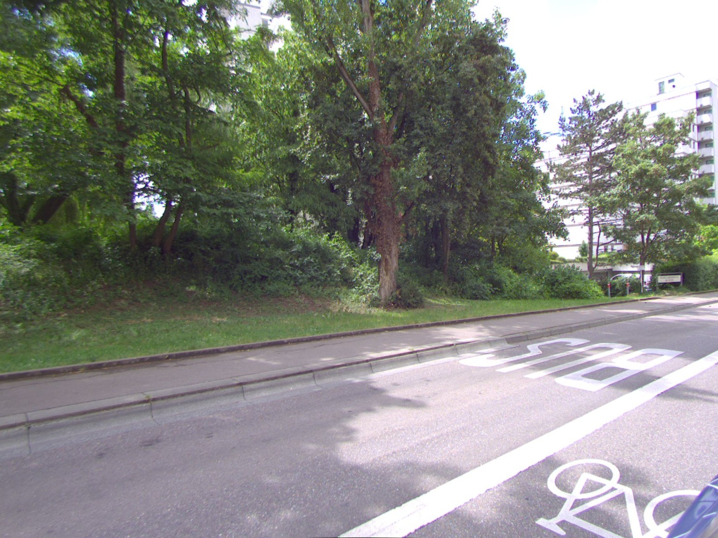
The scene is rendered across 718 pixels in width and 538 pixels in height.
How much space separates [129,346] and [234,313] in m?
4.32

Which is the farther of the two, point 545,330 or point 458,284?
point 458,284

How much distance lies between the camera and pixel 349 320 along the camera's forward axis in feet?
33.5

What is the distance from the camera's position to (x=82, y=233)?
13192 mm

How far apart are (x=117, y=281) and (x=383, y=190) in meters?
7.67

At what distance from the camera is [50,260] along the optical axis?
38.3ft

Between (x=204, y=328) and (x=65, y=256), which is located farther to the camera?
(x=65, y=256)

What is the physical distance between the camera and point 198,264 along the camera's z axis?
1377 centimetres

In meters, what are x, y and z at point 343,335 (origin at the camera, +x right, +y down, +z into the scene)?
(-0.29, 1.22, 8.55)

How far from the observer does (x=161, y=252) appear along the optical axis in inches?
557

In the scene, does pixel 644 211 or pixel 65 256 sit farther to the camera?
pixel 644 211

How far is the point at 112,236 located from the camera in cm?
1380

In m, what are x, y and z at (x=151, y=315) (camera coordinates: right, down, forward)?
(-4.77, 1.03, 10.32)

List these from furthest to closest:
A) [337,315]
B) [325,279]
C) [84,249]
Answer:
[325,279] → [84,249] → [337,315]

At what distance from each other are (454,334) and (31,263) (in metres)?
10.2

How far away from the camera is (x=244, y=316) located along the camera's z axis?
1088 centimetres

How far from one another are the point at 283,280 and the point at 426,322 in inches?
222

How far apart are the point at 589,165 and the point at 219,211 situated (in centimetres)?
2701

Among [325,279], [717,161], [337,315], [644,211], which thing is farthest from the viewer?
[717,161]

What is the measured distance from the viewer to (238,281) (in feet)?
43.3

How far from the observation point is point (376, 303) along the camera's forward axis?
13.5 m

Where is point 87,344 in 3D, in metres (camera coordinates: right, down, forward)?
(-4.39, 1.18, 7.28)

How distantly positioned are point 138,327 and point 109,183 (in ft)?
13.6
